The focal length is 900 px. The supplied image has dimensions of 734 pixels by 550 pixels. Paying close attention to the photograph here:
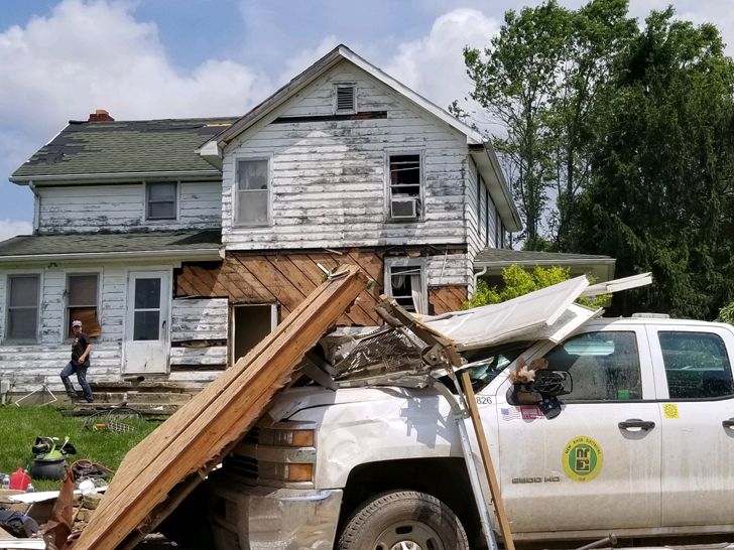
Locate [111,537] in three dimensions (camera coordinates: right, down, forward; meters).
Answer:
(-1.33, 1.36, 4.66)

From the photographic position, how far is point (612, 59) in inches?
1456

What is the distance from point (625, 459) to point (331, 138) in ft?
46.6

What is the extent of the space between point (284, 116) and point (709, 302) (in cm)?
1306

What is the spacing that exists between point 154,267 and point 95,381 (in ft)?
8.83

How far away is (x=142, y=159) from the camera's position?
70.0 feet

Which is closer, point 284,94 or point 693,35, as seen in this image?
point 284,94

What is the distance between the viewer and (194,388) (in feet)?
59.3

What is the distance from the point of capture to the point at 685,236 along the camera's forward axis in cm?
2581

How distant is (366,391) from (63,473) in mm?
5259

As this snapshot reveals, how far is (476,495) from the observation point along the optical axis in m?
5.08

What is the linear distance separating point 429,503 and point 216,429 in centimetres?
131

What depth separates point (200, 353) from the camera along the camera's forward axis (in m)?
18.9

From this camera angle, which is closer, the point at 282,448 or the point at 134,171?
the point at 282,448

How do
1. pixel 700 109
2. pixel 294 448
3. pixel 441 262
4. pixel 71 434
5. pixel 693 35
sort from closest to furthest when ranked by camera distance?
pixel 294 448 → pixel 71 434 → pixel 441 262 → pixel 700 109 → pixel 693 35

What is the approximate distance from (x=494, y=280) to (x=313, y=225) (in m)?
4.27

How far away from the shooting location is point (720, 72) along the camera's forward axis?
35.6 metres

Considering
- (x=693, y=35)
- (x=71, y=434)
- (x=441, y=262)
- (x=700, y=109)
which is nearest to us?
(x=71, y=434)

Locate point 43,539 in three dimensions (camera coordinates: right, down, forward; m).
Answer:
(-1.80, 1.48, 5.00)

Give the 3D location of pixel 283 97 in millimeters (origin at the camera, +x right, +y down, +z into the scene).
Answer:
(-1746, -3734, 18862)

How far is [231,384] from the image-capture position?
5451 mm

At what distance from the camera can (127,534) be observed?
4.74 metres

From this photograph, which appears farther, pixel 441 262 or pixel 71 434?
pixel 441 262
